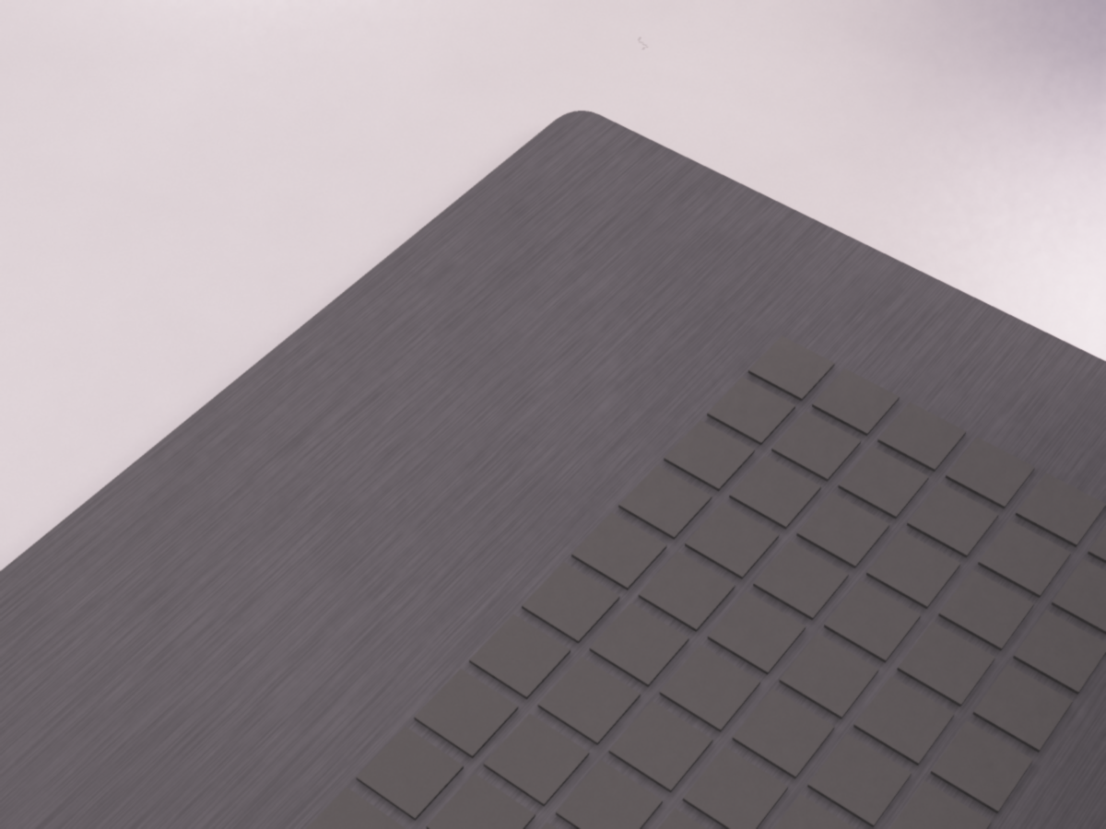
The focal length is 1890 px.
Input: Need depth of the spot at pixel (458, 657) from the camera. Answer in cm. Round it. Reply in plain English.
Output: It's about 42 centimeters away.
Input: distance from camera to the spot at pixel (576, 533)? Answer in cm. Round it. Reply in plain English.
Output: 44 centimeters, roughly.
Input: Give me the direct distance from the spot at pixel (929, 800) to the spot at pixel (1052, 728). Answer in cm. Round it. Reply in plain English.
Output: Best guess: 3 centimeters.
Input: What's the straight distance from the spot at pixel (189, 556) over to the spot at pixel (714, 507)? Answer in cm. Round it. Reply in plain English.
Output: Around 12 centimeters, point to point.
Input: What's the z-distance of the spot at pixel (189, 556) from the camera? Answer in cm. Round it. Reply in plain English.
Output: 43 centimeters.
Input: how about the spot at pixel (370, 749), is it farther than 20 centimeters from the camera
Output: yes
Input: Using depth, how far is the spot at pixel (576, 533) from the spot at pixel (458, 657)? Answer in cm. Round it. Reply in plain English.
Output: Close to 4 centimeters.
Input: distance from camera to the spot at pixel (929, 800)? Answer in cm. Round it. Reply in plain English.
Output: Depth: 40 centimeters.
